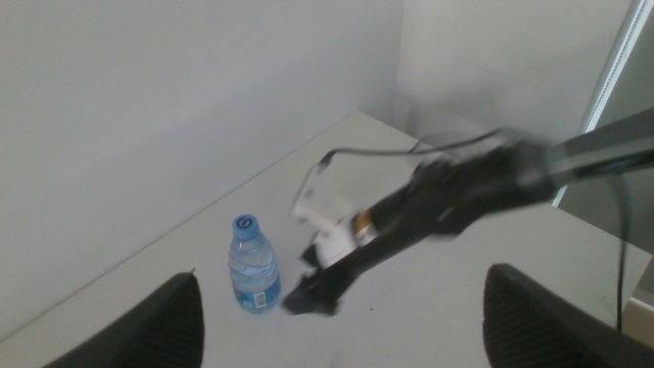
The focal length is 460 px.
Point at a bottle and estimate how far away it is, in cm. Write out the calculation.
Position in the image: (252, 260)
Edge pixels: (229, 266), (276, 260)
Apparent span = sqrt((276 - 229)^2 + (266 - 260)^2) = 47 px
True span: about 6.1 cm
Depth = focal length * true span / apparent span = 460 * 6.1 / 47 = 59.7 cm
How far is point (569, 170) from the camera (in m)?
0.357
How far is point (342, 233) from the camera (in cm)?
46.9
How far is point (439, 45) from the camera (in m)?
0.929
